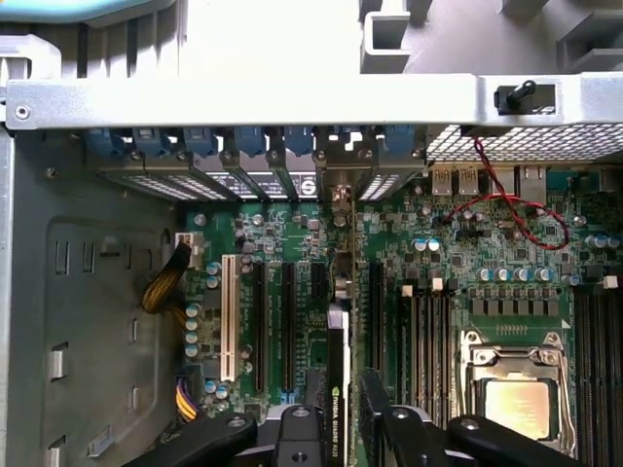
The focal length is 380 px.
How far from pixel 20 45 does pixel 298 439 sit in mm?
196

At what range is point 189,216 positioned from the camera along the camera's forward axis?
0.279 metres

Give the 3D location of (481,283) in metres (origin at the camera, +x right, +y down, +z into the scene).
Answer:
(0.121, 0.032, 0.270)

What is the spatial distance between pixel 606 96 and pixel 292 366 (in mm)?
225

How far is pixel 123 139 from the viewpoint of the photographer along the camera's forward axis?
0.164m

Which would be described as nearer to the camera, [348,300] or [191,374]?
[348,300]

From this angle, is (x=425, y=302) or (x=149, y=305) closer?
(x=149, y=305)

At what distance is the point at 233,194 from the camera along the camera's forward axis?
0.254 meters

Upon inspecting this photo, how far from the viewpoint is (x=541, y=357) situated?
262 mm

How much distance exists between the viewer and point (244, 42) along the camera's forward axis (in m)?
0.302

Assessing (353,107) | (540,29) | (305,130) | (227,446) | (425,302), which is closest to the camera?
(227,446)

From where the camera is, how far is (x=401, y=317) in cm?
26.6

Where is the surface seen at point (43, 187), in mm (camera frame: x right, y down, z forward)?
(-102, -19, 145)

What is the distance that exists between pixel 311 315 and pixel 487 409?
13.7 centimetres

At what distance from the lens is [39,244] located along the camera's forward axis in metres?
0.144

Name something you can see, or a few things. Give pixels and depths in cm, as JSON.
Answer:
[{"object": "CPU socket", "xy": [516, 403], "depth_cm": 25.9}]

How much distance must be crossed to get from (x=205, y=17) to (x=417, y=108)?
9.97 inches

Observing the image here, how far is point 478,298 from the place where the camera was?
26.9 cm
